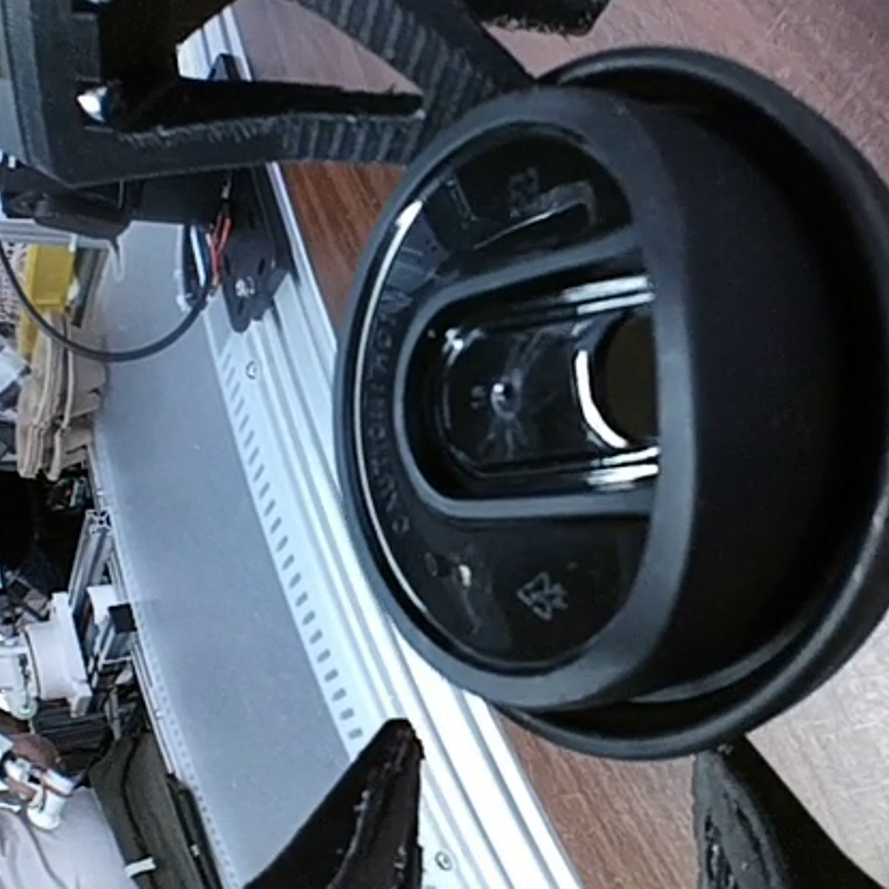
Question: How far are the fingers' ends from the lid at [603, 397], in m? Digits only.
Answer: 0.055

